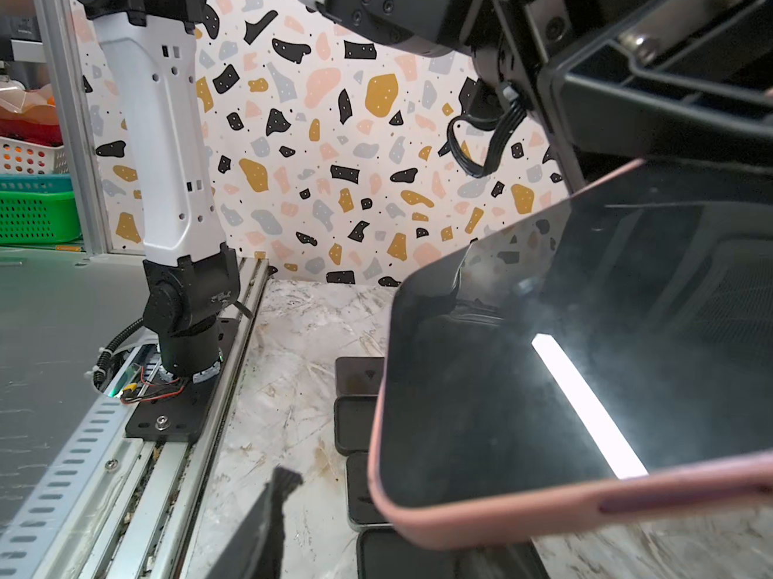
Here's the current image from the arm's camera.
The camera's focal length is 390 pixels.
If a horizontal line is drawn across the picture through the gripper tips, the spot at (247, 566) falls below it.
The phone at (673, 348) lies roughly 7.1 centimeters from the fingertips.
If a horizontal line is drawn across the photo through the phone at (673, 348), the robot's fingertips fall below it.
